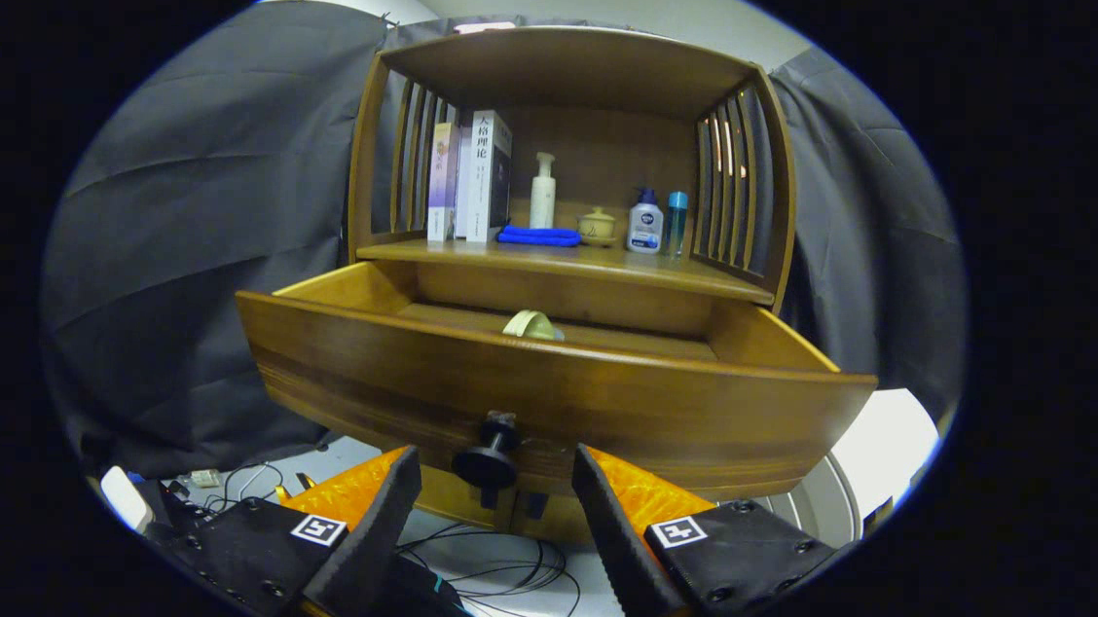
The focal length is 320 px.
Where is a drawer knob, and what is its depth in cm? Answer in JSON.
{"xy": [500, 439], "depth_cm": 16.9}
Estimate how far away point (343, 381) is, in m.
0.207
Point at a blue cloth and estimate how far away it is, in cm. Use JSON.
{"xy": [552, 237], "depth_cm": 49.3}
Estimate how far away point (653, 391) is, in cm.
14.5
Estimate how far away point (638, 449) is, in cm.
16.3
